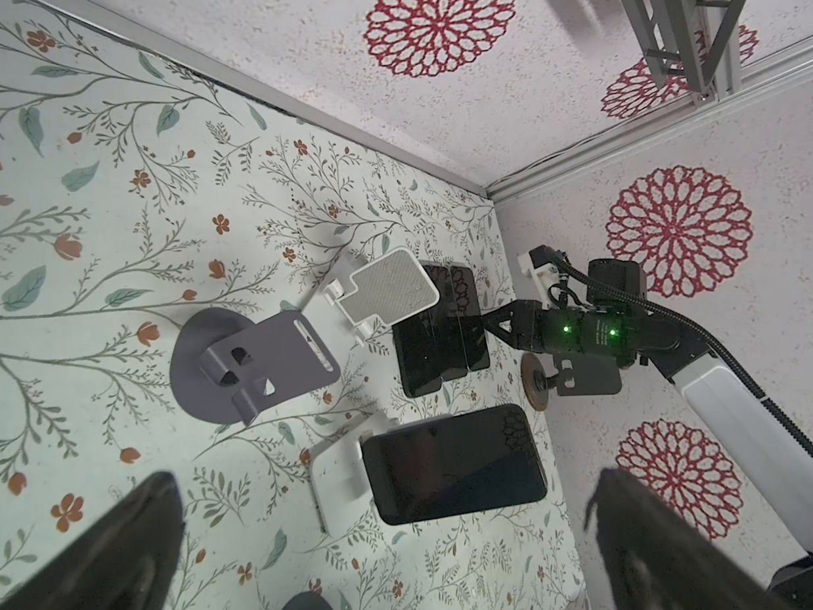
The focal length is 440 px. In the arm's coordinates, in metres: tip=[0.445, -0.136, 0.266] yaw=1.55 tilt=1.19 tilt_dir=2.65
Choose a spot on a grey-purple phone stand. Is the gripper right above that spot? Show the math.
Grey-purple phone stand: pixel (241, 365)
Where the gripper would land: (36, 506)
Error right in the picture ≈ 0.080 m
Error up in the picture ≈ 0.080 m
Picture right, in the arm's axes = (cos(yaw), sin(yaw)) = (cos(1.55), sin(1.55)) = (0.021, 1.000)
Picture up, in the arm's axes = (-sin(yaw), cos(yaw)) = (-1.000, 0.021)
Move = error right · picture right + error up · picture up = 0.080 · (0.021, 1.000) + 0.080 · (-1.000, 0.021) = (-0.078, 0.082) m
New position = tip + move = (0.445, -0.136) + (-0.078, 0.082) = (0.367, -0.054) m
Distance to move = √((-0.078)² + 0.082²) = 0.113 m
Lined up (within 0.02 m)? 0.113 ≥ 0.02, so no
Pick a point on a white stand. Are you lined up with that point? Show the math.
White stand: pixel (337, 469)
Where the gripper would land: (36, 506)
Error right in the picture ≈ 0.216 m
Error up in the picture ≈ 0.025 m
Picture right, in the arm's axes = (cos(yaw), sin(yaw)) = (cos(1.55), sin(1.55)) = (0.021, 1.000)
Picture up, in the arm's axes = (-sin(yaw), cos(yaw)) = (-1.000, 0.021)
Move = error right · picture right + error up · picture up = 0.216 · (0.021, 1.000) + 0.025 · (-1.000, 0.021) = (-0.020, 0.217) m
New position = tip + move = (0.445, -0.136) + (-0.020, 0.217) = (0.425, 0.081) m
Distance to move = √((-0.020)² + 0.217²) = 0.218 m
Lined up (within 0.02 m)? 0.218 ≥ 0.02, so no
